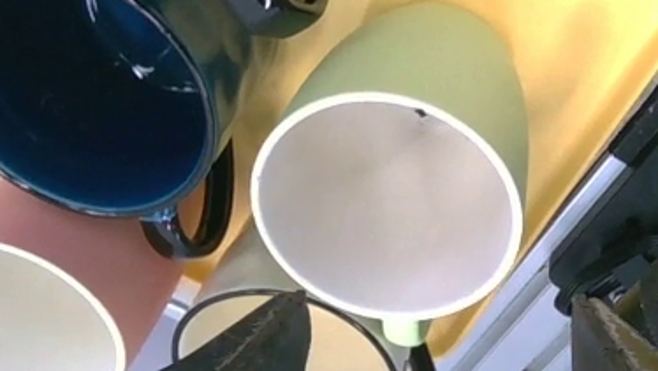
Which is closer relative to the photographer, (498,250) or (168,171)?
(498,250)

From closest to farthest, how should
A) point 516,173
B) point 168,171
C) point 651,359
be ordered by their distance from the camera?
point 651,359
point 516,173
point 168,171

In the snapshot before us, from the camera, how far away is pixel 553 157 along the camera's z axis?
308 millimetres

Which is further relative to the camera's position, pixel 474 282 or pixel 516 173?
pixel 474 282

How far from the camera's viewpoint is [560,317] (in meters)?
0.36

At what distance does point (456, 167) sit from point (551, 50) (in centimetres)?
5.9

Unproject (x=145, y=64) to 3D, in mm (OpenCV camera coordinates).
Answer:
(-70, -48, 318)

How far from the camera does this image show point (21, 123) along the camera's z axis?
278 mm

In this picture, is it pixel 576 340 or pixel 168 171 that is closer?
pixel 576 340

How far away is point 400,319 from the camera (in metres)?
0.24

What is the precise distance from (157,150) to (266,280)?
60mm

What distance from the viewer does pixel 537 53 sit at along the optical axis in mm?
286

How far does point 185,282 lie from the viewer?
1.294 feet

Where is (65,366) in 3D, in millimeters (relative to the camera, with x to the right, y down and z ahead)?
(-98, 69, 312)

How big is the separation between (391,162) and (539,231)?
0.08 metres

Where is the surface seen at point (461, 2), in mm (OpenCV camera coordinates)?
(51, -70, 285)

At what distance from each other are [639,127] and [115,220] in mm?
203

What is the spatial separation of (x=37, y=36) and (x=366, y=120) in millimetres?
119

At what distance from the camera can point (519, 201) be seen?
207mm

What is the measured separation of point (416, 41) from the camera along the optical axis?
234 millimetres

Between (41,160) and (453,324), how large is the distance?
19.7 centimetres

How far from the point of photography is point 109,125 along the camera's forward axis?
0.29m

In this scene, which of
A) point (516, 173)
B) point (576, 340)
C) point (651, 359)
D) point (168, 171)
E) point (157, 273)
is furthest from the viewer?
point (157, 273)
